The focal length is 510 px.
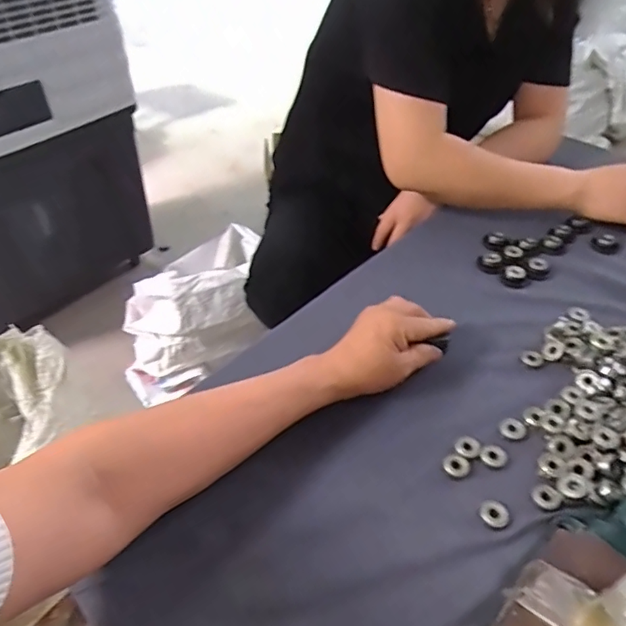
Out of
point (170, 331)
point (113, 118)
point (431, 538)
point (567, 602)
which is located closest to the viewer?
point (567, 602)

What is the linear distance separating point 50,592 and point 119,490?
6.7 centimetres

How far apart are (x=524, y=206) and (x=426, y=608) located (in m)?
0.554

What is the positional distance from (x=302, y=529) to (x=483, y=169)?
0.512m

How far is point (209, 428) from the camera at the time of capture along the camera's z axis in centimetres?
38.5

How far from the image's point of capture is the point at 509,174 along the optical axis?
0.684 m

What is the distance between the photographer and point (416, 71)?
747 millimetres

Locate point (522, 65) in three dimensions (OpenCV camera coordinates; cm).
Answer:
(32.8, -38.9, 80.6)

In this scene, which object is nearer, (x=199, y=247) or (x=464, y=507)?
(x=464, y=507)

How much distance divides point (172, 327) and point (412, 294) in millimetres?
529

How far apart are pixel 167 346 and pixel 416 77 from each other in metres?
0.647

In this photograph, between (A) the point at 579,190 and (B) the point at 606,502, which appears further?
(A) the point at 579,190

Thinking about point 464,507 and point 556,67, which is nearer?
point 464,507

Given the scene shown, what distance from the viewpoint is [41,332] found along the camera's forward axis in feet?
1.635

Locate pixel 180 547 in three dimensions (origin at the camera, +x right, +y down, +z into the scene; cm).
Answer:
(-9.6, 17.1, 37.4)

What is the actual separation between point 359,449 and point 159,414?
0.170m

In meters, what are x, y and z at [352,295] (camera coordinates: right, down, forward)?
(0.048, -0.021, 0.619)

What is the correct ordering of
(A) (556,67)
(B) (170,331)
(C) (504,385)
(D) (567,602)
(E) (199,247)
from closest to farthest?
1. (D) (567,602)
2. (C) (504,385)
3. (A) (556,67)
4. (B) (170,331)
5. (E) (199,247)

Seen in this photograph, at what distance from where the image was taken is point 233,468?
0.414m

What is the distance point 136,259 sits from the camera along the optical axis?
4.907 feet

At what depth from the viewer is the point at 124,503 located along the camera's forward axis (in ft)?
1.097

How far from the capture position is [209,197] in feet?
5.635

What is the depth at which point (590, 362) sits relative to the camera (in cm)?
50.6
